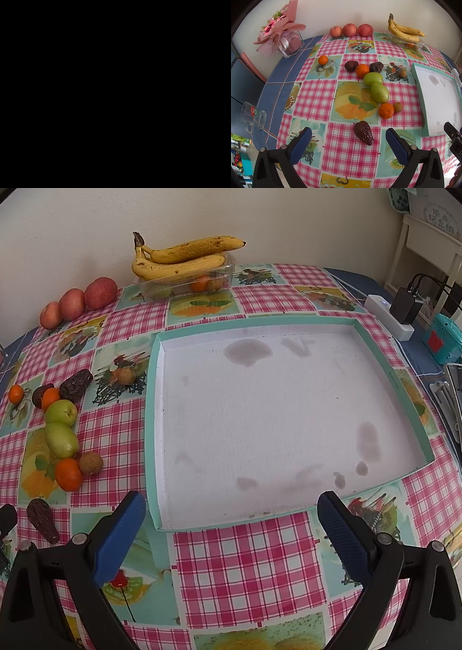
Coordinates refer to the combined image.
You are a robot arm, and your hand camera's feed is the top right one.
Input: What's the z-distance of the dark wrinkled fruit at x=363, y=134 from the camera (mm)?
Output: 163 millimeters
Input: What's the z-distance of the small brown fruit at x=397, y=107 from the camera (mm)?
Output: 179 millimeters
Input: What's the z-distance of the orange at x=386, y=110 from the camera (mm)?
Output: 174 millimeters
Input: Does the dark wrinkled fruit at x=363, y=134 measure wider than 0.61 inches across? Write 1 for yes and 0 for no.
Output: 1
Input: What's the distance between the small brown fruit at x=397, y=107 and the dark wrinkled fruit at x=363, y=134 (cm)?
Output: 9.9 centimeters
